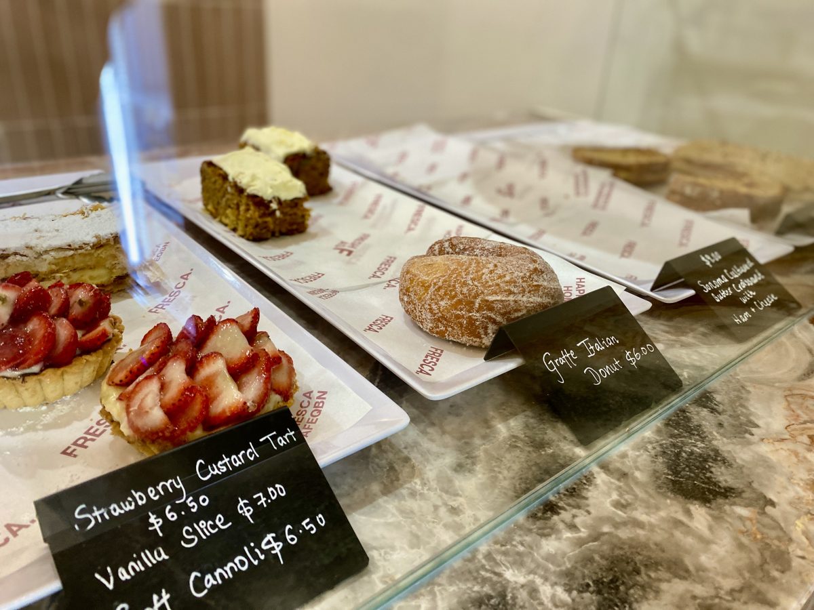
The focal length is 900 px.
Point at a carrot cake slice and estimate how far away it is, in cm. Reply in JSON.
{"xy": [254, 195], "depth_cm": 68.5}
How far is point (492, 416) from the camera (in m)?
0.525
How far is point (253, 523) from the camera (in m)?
0.419
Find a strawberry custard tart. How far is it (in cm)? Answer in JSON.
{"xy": [196, 382], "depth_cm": 46.2}
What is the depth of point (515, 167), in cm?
91.9
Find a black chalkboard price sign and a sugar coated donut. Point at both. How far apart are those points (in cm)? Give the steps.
Black chalkboard price sign: at (590, 362), depth ≈ 51.9 cm
Sugar coated donut: at (475, 288), depth ≈ 54.4 cm
Difference across the image ≈ 7.8 cm
Depth difference = 54.4 - 51.9 = 2.5 cm
Distance = √(difference across the image² + depth difference²) = √(7.8² + 2.5²) = 8.2 cm
